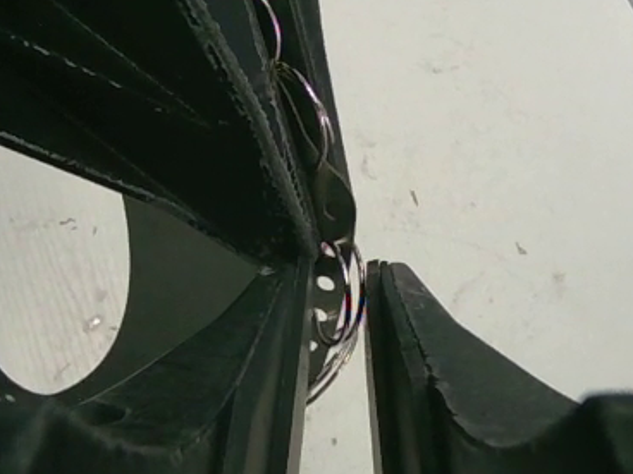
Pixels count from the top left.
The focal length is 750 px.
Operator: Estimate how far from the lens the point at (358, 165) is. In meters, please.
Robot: Depth: 0.532 meters.
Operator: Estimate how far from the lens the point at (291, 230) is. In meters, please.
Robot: Depth: 0.140 meters.
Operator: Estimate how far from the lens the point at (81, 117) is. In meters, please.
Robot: Depth: 0.135 meters.
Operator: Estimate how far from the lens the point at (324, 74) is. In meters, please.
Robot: Depth: 0.140 meters.
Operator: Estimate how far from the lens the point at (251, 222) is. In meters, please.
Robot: Depth: 0.142 meters.
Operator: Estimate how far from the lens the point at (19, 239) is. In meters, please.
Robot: Depth: 0.425 meters.
